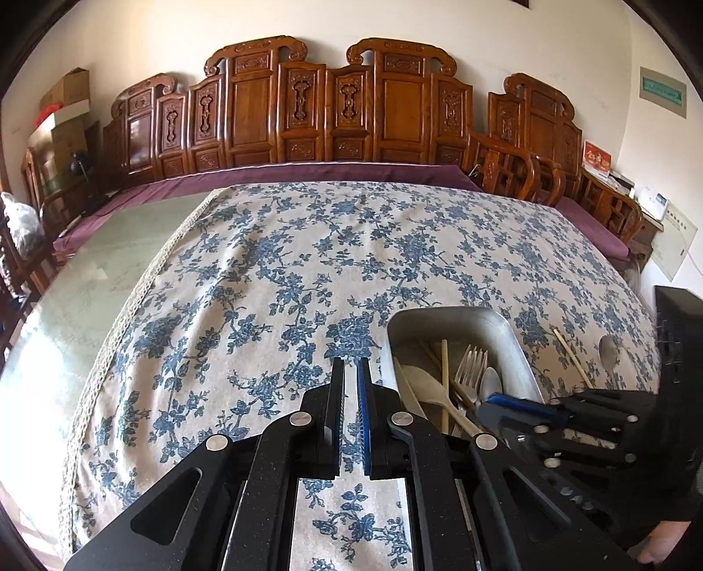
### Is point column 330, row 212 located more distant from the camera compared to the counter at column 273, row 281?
yes

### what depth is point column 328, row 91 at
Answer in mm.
959 mm

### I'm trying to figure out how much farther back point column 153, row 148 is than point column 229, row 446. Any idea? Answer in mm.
940 mm

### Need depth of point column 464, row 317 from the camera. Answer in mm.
244 mm

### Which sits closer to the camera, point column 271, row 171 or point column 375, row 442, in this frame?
point column 375, row 442

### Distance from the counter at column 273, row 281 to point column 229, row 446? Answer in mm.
288 mm

